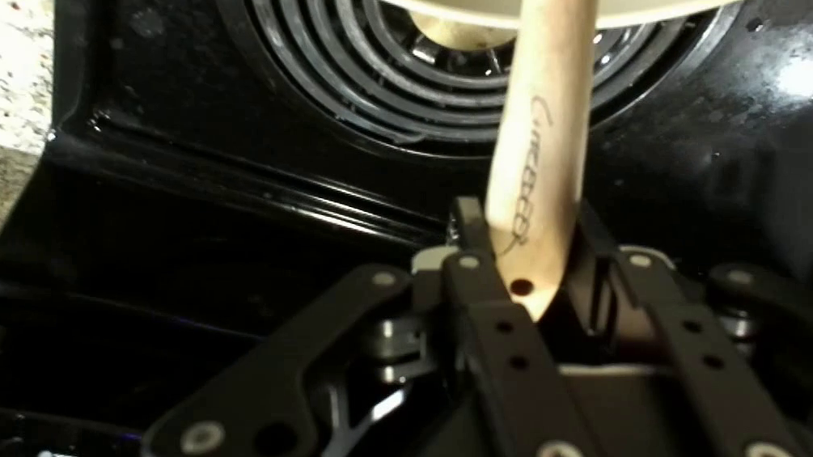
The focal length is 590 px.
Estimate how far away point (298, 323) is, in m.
0.105
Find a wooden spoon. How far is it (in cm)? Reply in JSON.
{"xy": [533, 195], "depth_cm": 15.1}
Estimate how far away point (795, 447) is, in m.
0.071
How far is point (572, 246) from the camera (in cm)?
15.4
